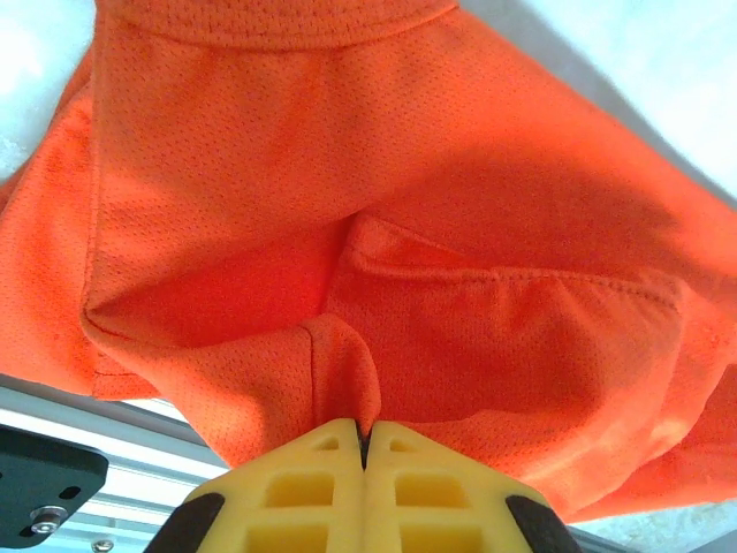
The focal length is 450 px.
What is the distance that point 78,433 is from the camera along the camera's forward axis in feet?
0.602

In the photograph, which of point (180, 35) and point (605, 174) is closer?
point (180, 35)

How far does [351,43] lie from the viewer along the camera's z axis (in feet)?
0.354

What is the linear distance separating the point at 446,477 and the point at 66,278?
115mm

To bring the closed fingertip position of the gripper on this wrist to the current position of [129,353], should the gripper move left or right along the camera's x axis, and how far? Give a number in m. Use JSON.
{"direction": "left", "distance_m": 0.053}

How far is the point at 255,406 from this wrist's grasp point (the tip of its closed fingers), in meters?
0.024

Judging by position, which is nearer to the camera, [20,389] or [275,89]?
[275,89]

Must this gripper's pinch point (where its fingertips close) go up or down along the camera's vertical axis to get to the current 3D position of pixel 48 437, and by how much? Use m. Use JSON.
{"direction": "down", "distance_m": 0.030}

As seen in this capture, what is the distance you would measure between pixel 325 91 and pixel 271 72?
1.4cm

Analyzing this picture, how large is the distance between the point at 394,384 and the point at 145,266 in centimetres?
7.9

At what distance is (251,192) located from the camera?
0.376 feet

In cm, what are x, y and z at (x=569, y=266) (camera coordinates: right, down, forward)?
(8.0, -0.5, 17.3)

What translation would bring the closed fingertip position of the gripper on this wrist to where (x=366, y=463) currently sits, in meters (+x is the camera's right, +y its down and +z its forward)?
(0.000, -0.004, -0.020)

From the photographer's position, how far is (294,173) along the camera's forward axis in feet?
0.389

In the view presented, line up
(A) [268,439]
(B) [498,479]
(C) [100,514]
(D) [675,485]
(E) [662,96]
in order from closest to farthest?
(B) [498,479] < (A) [268,439] < (E) [662,96] < (C) [100,514] < (D) [675,485]

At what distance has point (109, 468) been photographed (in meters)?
0.203

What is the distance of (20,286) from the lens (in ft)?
0.400

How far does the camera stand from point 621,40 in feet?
0.439

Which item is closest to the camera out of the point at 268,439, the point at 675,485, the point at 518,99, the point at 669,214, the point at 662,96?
the point at 268,439

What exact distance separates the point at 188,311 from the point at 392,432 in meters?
0.065

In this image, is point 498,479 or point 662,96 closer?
point 498,479

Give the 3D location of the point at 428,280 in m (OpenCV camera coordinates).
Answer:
(0.023, 0.000, 0.151)

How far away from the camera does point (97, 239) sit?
0.104 meters

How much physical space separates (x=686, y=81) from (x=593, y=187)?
43 mm

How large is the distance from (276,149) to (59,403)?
0.455 feet

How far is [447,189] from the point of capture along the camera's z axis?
0.465ft

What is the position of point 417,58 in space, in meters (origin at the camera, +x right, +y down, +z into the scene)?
(0.014, -0.056, 0.113)
